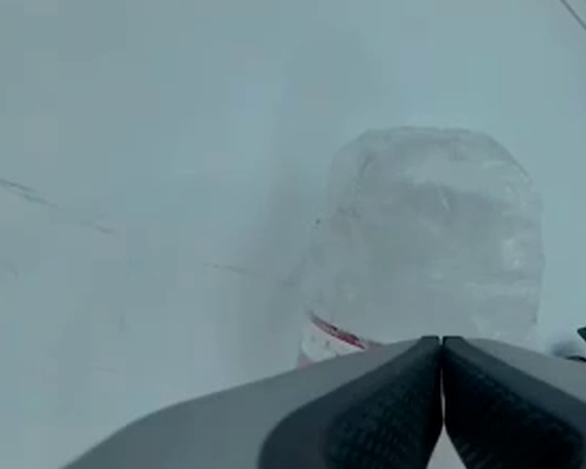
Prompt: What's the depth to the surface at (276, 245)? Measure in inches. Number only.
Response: 17.5

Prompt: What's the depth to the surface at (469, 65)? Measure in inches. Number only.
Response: 20.1

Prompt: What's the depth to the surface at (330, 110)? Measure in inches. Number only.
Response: 17.8

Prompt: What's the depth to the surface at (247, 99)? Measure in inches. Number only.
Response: 16.7

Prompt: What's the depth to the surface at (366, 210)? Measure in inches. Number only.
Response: 9.8

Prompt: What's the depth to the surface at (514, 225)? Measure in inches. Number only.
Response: 8.9

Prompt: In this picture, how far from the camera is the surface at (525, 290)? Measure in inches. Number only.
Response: 9.1

